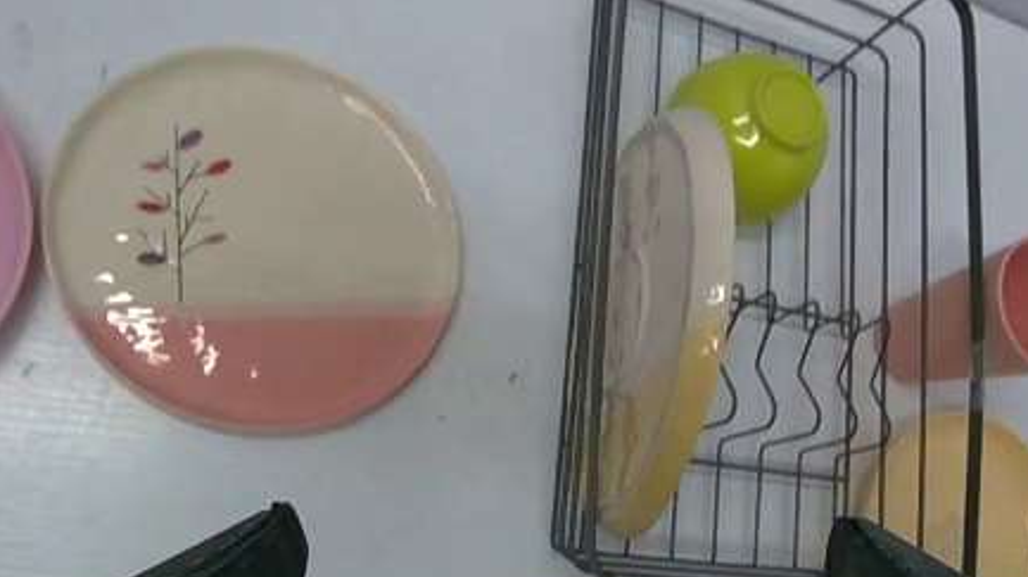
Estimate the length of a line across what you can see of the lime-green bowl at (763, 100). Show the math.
True size ~ 9.9 cm
Edge pixels: (720, 57), (802, 193)
Size in pixels = sqrt((802 - 720)**2 + (193 - 57)**2) = 159 px
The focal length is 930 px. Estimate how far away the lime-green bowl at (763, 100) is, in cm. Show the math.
Distance = focal length * true size / size in pixels = 930 * 9.9 / 159 = 57.9 cm
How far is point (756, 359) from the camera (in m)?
0.629
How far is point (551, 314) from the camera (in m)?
0.572
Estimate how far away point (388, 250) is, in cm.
52.7
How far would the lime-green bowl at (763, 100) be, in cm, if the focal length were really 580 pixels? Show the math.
Distance = focal length * true size / size in pixels = 580 * 9.9 / 159 = 36.1 cm
